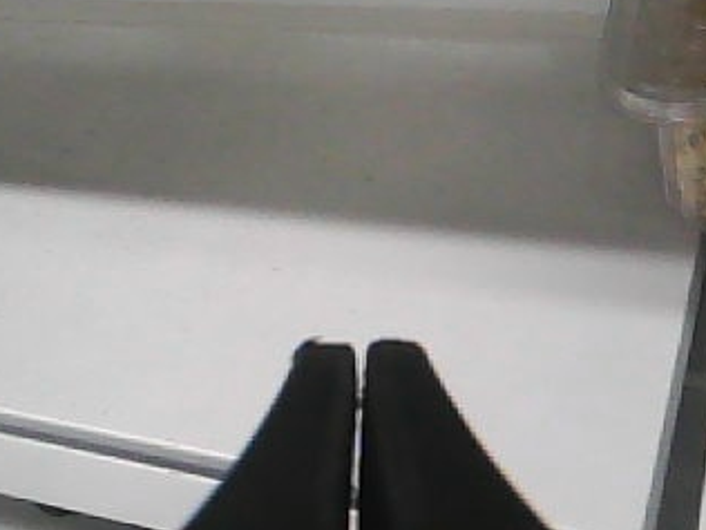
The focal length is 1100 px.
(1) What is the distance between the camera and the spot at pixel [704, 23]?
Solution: approx. 43.1 centimetres
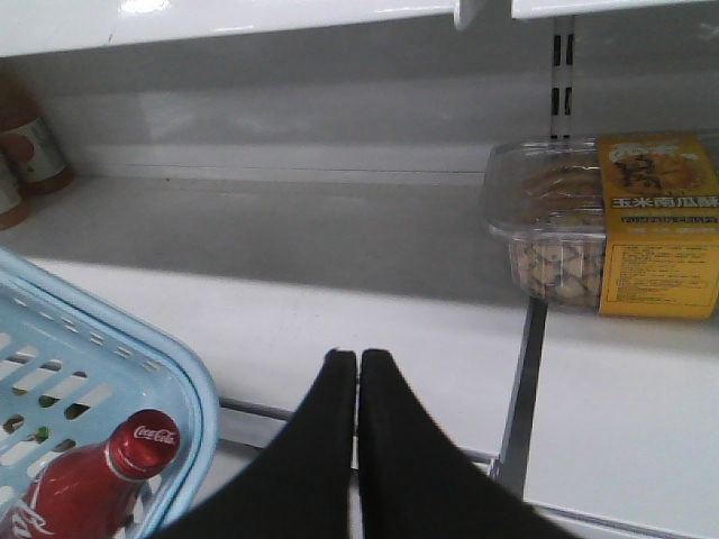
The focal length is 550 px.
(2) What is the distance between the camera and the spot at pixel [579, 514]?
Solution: approx. 31.4 centimetres
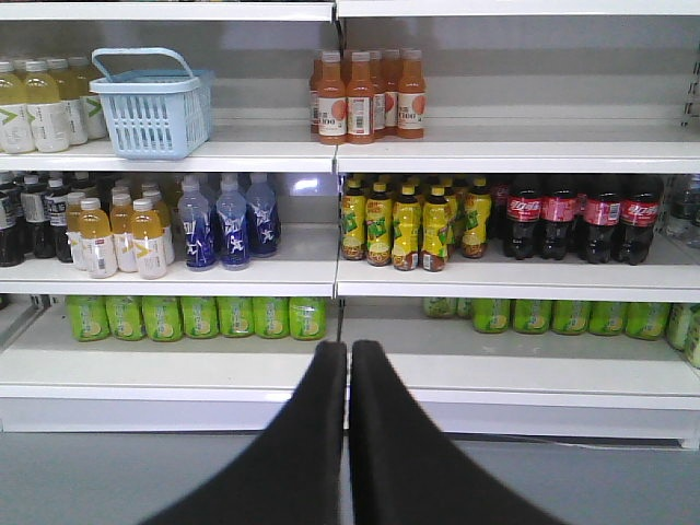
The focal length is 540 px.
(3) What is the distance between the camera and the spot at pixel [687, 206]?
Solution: approx. 144.8 centimetres
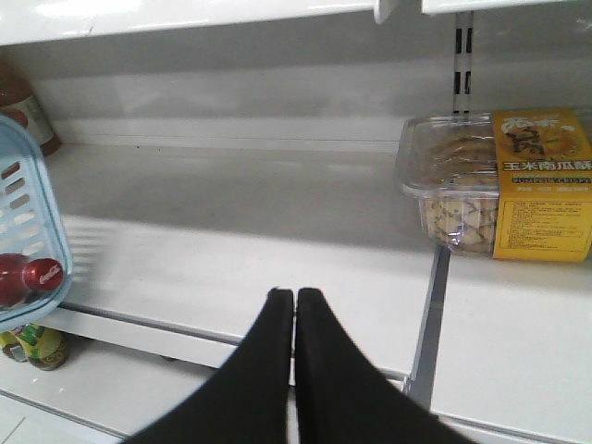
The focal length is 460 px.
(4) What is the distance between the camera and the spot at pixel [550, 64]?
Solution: approx. 50.3 centimetres
